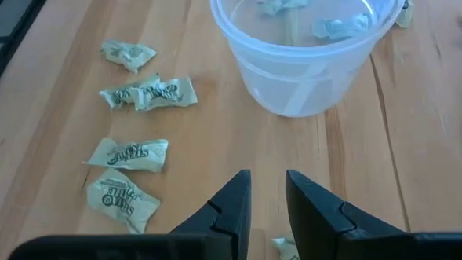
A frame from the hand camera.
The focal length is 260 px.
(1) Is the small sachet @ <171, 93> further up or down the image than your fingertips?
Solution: up
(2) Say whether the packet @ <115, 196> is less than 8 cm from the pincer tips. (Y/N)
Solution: N
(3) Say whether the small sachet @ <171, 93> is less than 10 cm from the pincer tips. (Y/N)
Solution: N
